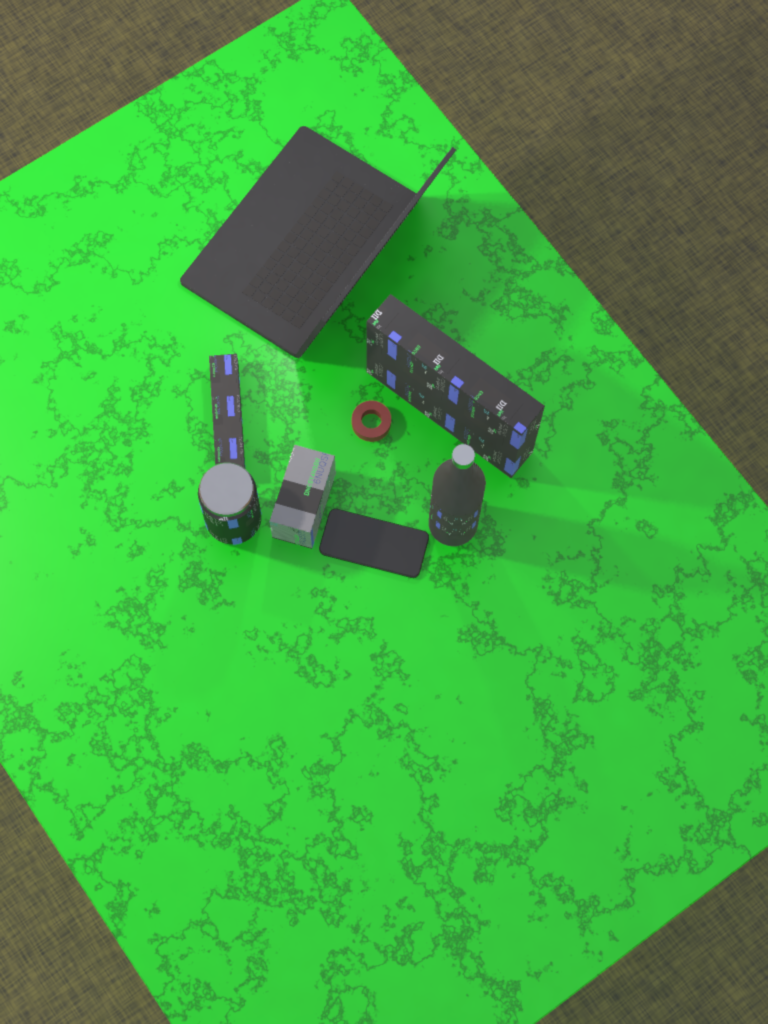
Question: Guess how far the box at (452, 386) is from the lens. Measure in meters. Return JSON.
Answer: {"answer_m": 2.55}

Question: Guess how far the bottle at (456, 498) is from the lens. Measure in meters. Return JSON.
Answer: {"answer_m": 2.47}

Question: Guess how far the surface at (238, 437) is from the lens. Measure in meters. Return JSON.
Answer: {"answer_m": 2.68}

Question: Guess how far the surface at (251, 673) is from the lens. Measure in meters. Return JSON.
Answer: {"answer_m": 2.60}

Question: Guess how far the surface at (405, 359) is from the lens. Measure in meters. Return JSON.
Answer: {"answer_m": 2.59}

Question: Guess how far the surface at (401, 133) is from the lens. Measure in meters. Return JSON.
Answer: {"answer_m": 2.89}

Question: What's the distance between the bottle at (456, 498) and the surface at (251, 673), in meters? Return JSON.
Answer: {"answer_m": 0.42}

